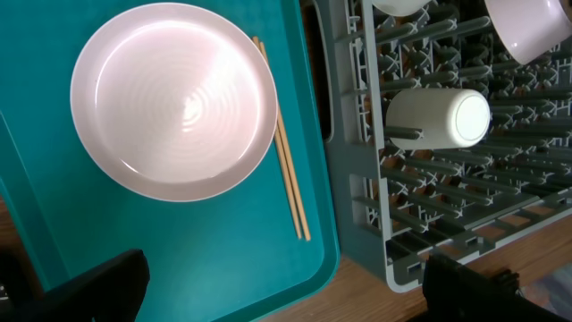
what in-plane offset gets the end effector aligned with the white plate at pixel (x=173, y=94) in the wrist cam view
A) right: 112 millimetres / up: 6 millimetres
B) left: 112 millimetres / up: 6 millimetres
B
Project the fingertip-to-wooden chopstick at pixel (x=284, y=155) vector onto the approach axis: how long is it?
A) 120 millimetres
B) 470 millimetres
C) 931 millimetres
D) 237 millimetres
D
fingertips to the white plate at pixel (x=173, y=94), forward component along the tool axis only?
A) 216 millimetres
B) 133 millimetres
A
